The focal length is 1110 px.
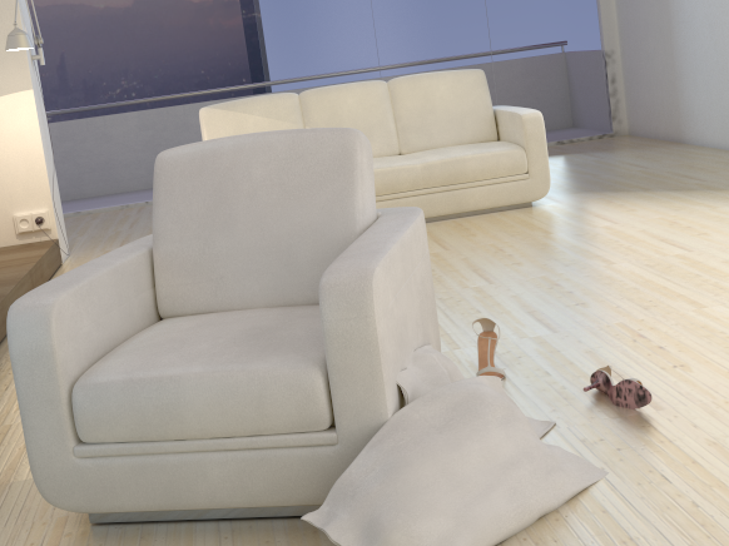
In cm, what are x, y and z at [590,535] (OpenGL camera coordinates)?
(47, -54, -235)

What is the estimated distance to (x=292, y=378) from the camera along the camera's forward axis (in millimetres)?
2539

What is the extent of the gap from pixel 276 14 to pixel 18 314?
702 centimetres

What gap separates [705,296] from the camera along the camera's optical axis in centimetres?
410

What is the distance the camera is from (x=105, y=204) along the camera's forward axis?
9.60 metres

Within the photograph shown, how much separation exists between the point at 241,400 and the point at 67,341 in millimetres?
472

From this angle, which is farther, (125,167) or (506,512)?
(125,167)

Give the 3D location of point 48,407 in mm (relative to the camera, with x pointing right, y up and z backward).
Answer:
(-757, -321, -2682)

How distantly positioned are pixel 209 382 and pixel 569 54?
25.5 feet

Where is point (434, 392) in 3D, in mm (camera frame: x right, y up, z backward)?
(160, -274, -2590)

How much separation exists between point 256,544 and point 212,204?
1.02 metres

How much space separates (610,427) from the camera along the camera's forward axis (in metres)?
2.94

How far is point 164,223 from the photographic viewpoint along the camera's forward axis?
316 cm

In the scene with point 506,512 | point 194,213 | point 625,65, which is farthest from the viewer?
point 625,65

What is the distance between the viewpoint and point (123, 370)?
2.67 metres

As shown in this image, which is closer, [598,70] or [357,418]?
[357,418]

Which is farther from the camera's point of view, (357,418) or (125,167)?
(125,167)

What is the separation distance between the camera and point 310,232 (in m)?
3.05

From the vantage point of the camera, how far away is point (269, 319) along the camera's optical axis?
291cm

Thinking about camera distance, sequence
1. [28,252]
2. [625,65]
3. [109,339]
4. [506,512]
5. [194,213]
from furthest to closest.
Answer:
[625,65], [28,252], [194,213], [109,339], [506,512]

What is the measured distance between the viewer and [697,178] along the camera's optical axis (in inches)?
271

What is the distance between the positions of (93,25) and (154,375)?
494 inches

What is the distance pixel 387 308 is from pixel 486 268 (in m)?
2.56
